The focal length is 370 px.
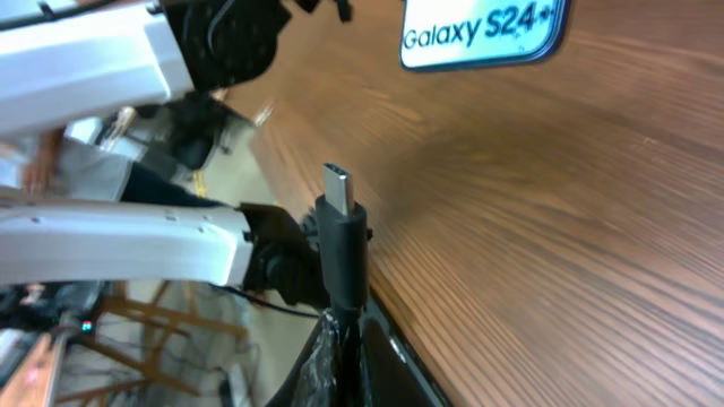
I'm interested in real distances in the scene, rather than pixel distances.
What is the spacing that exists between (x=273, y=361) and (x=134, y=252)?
6.153 ft

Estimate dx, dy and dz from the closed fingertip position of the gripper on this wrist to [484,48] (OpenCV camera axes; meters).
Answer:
(0.045, -0.090, 0.036)

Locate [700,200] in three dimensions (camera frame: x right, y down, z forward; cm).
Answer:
(25.0, -0.1, 26.6)

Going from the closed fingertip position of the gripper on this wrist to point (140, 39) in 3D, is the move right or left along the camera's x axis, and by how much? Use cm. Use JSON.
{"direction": "left", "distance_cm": 12.7}

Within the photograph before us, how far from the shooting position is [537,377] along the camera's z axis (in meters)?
0.291

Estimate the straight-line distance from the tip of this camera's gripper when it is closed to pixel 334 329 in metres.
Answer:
0.012

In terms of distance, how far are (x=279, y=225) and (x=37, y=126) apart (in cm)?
19.6

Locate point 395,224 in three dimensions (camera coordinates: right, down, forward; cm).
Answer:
(4.5, 2.8, 46.0)

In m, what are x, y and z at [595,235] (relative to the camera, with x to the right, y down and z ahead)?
(0.197, 0.028, 0.303)

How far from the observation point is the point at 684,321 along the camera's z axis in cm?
24.6

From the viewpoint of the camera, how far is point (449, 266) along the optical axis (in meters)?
0.384

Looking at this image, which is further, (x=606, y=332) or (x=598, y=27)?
(x=598, y=27)

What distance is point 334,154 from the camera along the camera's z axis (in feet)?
2.019

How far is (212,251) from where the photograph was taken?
1.017 feet

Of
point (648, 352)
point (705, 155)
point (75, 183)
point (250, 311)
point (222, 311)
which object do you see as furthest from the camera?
point (222, 311)

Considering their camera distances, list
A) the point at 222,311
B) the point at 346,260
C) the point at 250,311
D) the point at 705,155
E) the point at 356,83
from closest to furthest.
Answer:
the point at 346,260
the point at 705,155
the point at 356,83
the point at 250,311
the point at 222,311

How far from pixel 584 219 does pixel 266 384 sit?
1.972 metres

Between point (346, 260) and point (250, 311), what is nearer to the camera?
point (346, 260)

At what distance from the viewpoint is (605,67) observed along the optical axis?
0.356 metres

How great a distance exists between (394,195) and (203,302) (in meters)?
2.650

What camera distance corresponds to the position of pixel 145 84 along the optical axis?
223mm

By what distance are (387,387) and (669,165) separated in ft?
1.105

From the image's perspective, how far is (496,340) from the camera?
0.324m

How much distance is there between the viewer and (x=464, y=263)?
0.374m

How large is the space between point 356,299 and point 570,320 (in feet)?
0.911

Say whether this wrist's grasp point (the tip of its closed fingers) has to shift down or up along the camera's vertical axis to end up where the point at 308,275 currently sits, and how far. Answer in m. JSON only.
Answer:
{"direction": "down", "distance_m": 0.035}

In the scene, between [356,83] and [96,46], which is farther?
[356,83]
